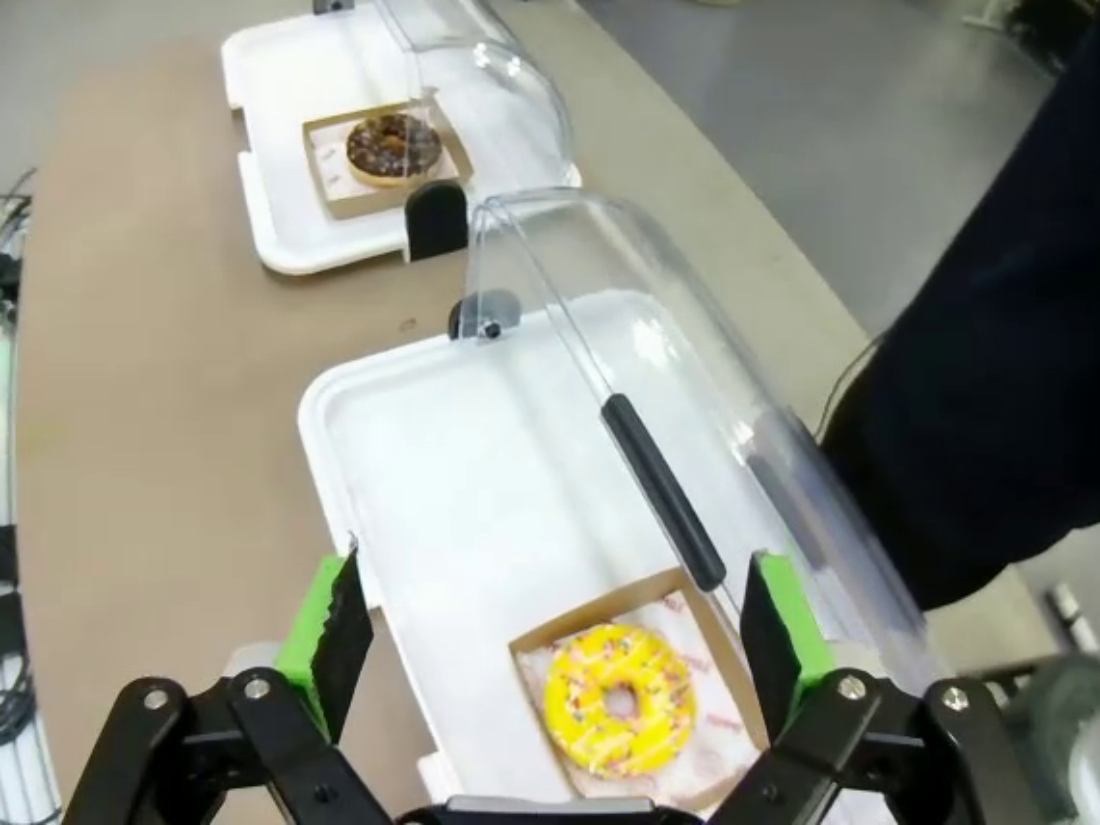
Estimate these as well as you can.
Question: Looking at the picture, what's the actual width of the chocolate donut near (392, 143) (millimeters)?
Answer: The real width of the chocolate donut near (392, 143) is roughly 92 millimeters.

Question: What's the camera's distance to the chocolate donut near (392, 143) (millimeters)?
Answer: Seen from the camera, the chocolate donut near (392, 143) lies at a depth of 636 millimeters.

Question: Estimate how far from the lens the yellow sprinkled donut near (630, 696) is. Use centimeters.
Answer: From where the picture was taken, the yellow sprinkled donut near (630, 696) is about 38.7 centimeters away.

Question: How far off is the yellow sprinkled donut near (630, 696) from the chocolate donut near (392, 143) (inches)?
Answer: The chocolate donut near (392, 143) and the yellow sprinkled donut near (630, 696) sit about 20.6 inches from each other.

